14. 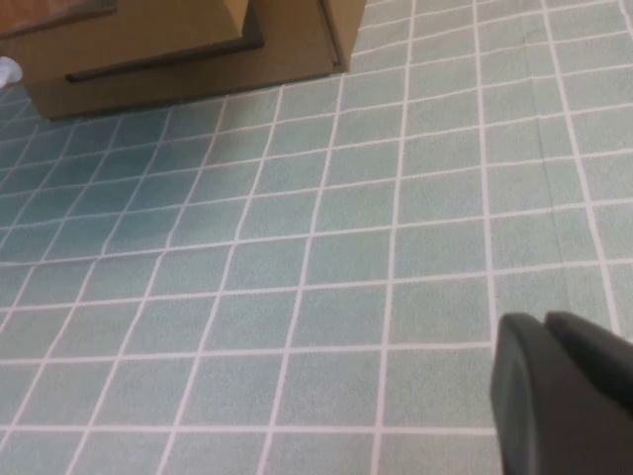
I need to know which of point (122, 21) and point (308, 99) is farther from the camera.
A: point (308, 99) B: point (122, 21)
A
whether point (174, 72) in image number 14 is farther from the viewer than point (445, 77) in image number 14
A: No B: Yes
B
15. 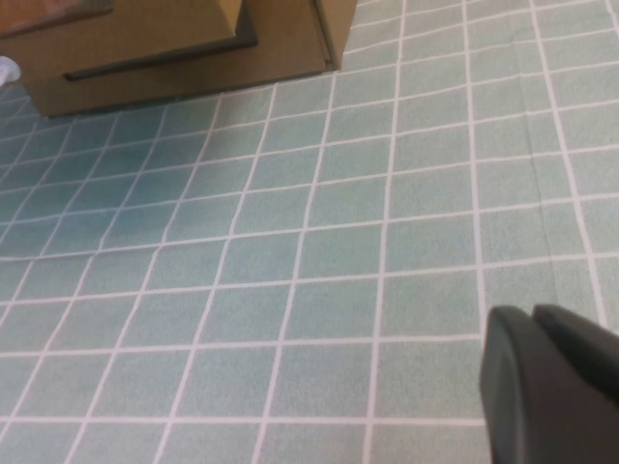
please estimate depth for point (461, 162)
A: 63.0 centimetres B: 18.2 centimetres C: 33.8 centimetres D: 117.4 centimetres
C
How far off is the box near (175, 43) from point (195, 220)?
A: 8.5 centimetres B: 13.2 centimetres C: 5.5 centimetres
B
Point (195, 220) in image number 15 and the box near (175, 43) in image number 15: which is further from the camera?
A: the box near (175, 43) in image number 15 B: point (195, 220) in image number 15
B
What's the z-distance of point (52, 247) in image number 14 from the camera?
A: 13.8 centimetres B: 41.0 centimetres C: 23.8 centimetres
B
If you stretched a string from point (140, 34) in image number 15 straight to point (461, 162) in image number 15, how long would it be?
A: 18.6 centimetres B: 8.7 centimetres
A
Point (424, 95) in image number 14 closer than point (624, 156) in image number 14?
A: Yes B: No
B
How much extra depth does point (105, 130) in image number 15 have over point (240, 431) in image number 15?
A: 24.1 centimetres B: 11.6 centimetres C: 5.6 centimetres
A
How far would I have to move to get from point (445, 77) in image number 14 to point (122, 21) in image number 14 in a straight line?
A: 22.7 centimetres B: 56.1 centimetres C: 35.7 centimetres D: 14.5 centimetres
A
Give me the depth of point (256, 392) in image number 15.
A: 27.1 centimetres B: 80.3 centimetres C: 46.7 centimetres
A
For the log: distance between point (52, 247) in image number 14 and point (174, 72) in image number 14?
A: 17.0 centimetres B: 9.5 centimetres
A
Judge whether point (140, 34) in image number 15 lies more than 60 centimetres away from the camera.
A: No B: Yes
A
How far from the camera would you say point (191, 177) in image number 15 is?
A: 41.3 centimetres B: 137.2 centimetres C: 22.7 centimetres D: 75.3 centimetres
A
